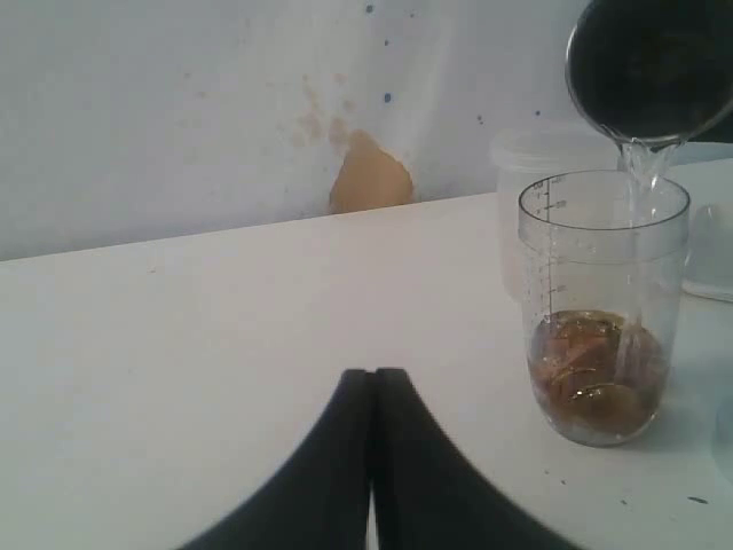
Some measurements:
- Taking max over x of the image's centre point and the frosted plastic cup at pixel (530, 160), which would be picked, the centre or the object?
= the object
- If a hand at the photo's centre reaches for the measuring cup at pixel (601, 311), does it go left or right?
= right
